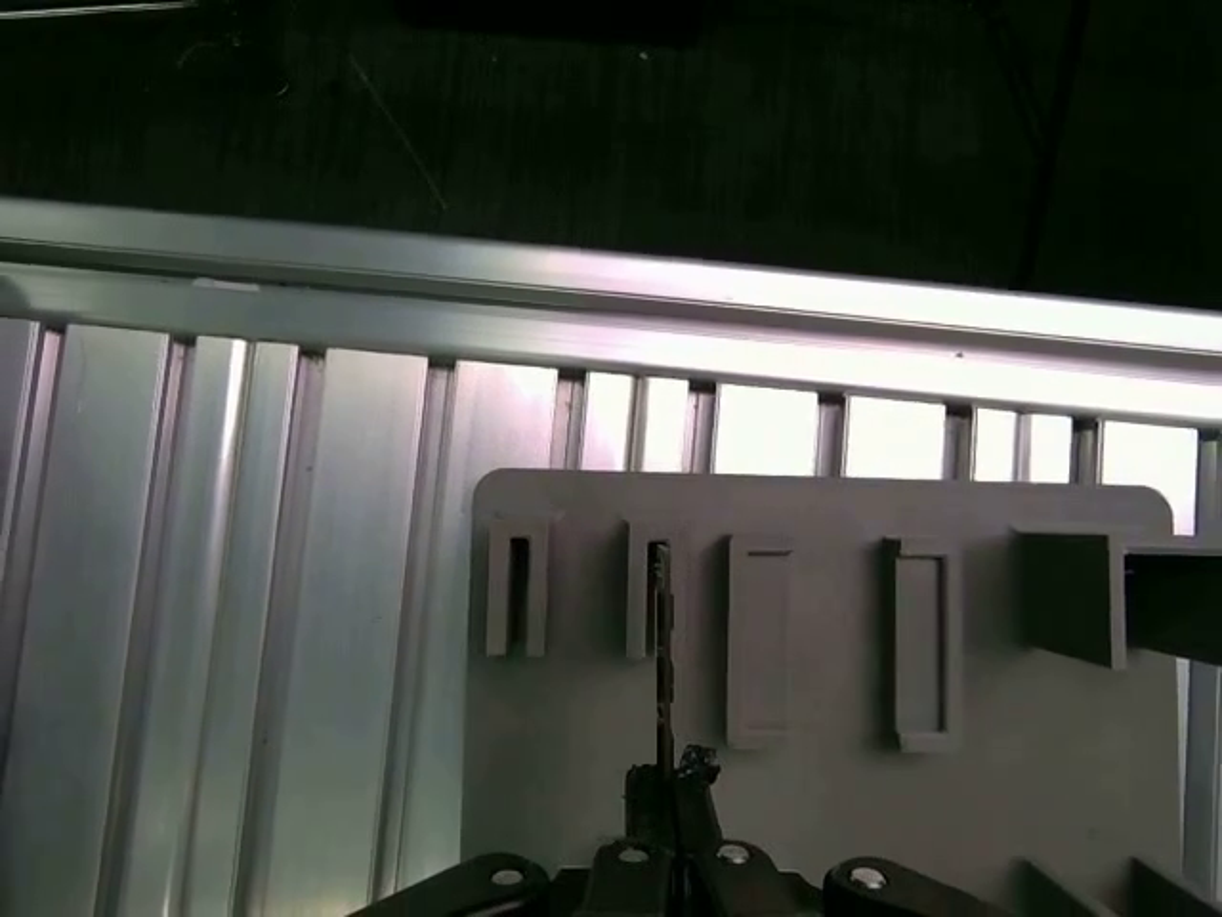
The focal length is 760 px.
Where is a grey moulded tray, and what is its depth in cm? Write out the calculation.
Location: (919, 677)
Endpoints: (469, 677), (1175, 699)
Size in the image = sqrt((1175 - 469)^2 + (699 - 677)^2) = 706 px
Physical size: about 20.7 cm
Depth = focal length * physical size / size in the image = 760 * 20.7 / 706 = 22.3 cm
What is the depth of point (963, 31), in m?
1.073
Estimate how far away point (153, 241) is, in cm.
22.4
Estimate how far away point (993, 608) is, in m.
0.219
